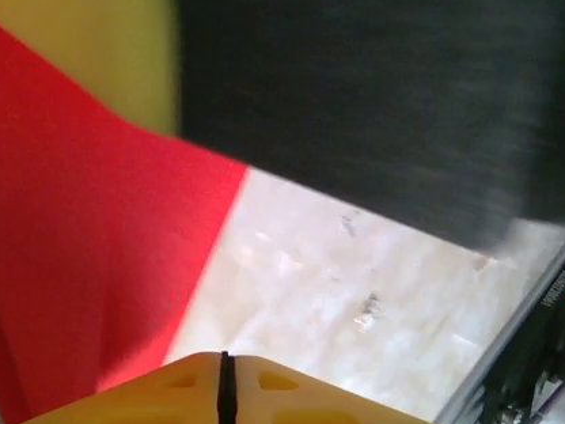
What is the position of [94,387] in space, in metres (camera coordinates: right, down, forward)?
(-0.036, 0.034, 0.100)

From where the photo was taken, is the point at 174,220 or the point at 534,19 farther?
the point at 174,220

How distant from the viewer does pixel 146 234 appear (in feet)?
0.33

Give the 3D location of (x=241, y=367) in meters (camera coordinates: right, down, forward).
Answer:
(-0.007, 0.024, 0.085)

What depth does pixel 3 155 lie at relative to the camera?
75 mm

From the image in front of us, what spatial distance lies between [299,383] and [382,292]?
0.361 ft

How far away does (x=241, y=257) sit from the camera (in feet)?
0.41

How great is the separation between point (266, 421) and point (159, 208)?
4.7cm

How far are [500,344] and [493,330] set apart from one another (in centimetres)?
2.5

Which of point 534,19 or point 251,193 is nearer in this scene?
point 534,19

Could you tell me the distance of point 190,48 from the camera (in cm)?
4.1

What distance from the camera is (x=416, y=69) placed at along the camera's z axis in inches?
1.71

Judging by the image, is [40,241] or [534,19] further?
[40,241]

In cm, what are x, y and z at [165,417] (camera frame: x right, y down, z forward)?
(-1.6, 2.7, 7.1)

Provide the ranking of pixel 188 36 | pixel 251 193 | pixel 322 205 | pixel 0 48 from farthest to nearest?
1. pixel 322 205
2. pixel 251 193
3. pixel 0 48
4. pixel 188 36

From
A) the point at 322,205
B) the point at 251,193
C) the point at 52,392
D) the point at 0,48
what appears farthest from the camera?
the point at 322,205

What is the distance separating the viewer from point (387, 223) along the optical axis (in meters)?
0.17

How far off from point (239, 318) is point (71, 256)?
0.170ft

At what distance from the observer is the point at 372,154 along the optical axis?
4.7cm

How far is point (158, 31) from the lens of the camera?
0.04 metres

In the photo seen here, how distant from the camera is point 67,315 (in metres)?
0.09

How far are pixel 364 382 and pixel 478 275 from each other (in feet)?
0.31
